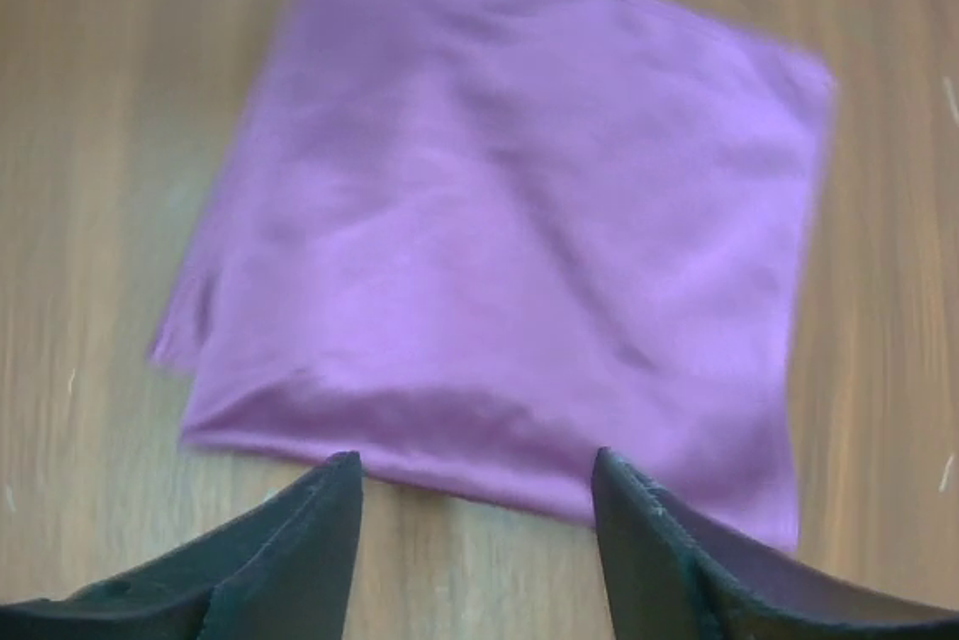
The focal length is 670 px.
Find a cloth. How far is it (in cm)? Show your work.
Pixel: (496, 248)
Opposite edges: (221, 175), (795, 289)
Apparent span = sqrt((795 - 221)^2 + (289 - 175)^2) = 585 px
True span ≈ 26.3 cm
Depth = focal length * true span / apparent span = 670 * 26.3 / 585 = 30.1 cm
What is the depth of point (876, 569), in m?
0.315
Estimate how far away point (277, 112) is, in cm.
27.6
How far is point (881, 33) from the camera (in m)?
0.338
